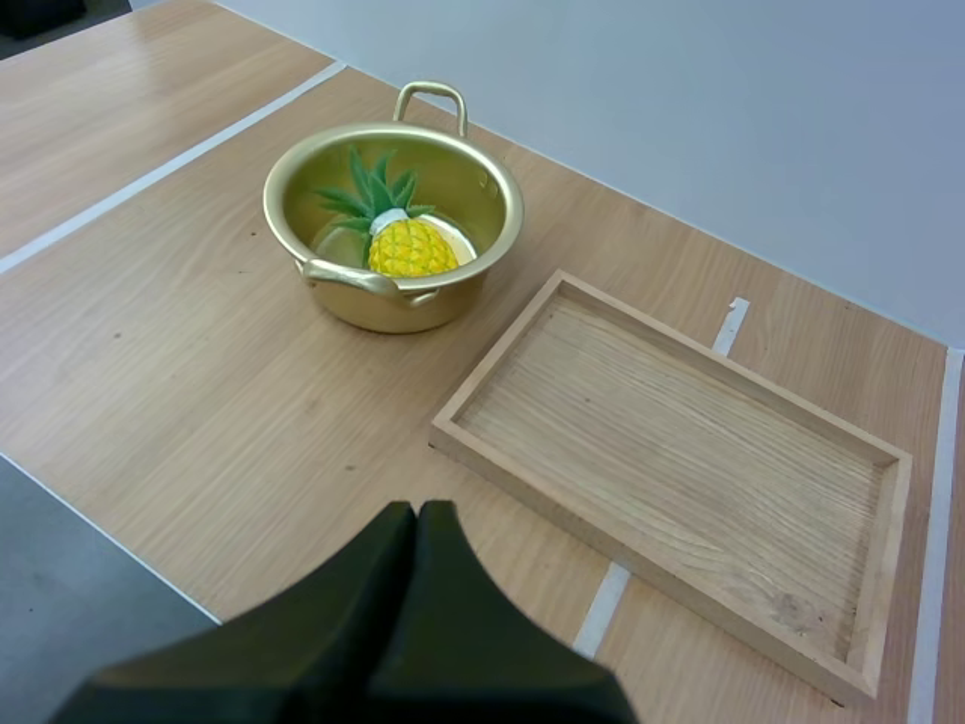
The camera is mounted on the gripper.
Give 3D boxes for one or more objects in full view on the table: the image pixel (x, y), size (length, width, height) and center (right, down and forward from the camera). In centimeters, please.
wooden tray: [769, 516]; [26.1, 16.6, 2.5]; [12.1, 5.8, 36.2] cm

